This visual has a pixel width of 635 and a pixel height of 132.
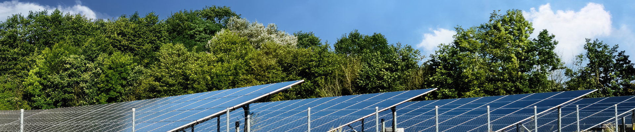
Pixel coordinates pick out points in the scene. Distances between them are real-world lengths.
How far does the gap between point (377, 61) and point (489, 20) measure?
13.1m

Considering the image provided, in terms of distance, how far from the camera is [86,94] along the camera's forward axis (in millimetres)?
54906

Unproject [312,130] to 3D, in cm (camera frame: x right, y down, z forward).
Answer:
(-18, 226, 1577)

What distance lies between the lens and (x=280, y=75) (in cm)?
4972

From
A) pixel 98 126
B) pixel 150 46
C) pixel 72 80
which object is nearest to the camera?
pixel 98 126

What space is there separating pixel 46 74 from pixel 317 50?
32970mm

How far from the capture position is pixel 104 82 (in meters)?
54.8

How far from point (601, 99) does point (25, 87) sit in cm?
6043

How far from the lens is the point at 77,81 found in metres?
53.7

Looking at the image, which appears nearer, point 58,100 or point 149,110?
point 149,110

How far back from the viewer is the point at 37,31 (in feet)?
213

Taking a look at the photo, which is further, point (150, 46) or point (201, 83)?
point (150, 46)

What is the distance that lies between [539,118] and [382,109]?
919cm

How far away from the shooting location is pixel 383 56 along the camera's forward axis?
54469 millimetres

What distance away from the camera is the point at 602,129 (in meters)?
17.0

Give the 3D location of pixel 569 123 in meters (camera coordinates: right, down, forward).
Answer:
(10.55, 2.40, 18.95)

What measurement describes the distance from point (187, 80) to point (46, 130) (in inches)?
1517

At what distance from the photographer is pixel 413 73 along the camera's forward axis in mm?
47594

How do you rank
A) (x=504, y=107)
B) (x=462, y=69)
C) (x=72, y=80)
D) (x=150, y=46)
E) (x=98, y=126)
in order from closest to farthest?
(x=98, y=126) → (x=504, y=107) → (x=462, y=69) → (x=72, y=80) → (x=150, y=46)

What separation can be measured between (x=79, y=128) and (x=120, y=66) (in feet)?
158

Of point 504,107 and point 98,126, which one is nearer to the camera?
point 98,126

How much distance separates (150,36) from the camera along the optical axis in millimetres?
64000

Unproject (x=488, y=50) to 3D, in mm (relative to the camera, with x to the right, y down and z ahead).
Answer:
(17164, -1578, 45500)
